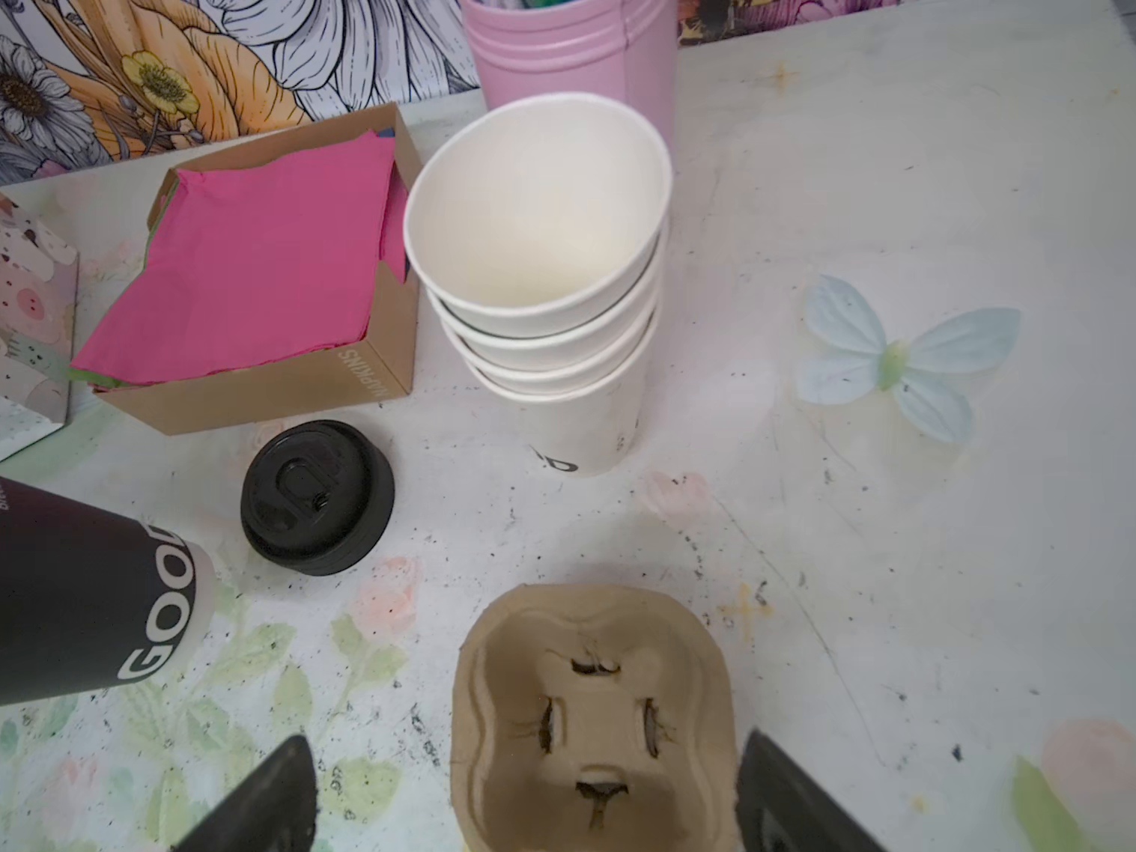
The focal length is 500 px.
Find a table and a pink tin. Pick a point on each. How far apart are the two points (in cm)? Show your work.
Table: pixel (910, 545), depth: about 24.9 cm
Pink tin: pixel (568, 55), depth: about 22.1 cm
Offset across the image: about 26.8 cm
Depth offset = 24.9 - 22.1 = 2.8 cm
Total distance = sqrt(offset across the image^2 + depth offset^2) = sqrt(26.8^2 + 2.8^2) = 26.9 cm
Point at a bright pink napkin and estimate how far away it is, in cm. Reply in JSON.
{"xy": [264, 264], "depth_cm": 37.3}
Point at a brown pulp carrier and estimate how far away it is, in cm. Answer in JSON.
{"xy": [496, 646], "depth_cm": 21.4}
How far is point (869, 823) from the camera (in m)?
0.216
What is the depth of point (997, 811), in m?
0.208
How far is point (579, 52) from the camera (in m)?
0.220
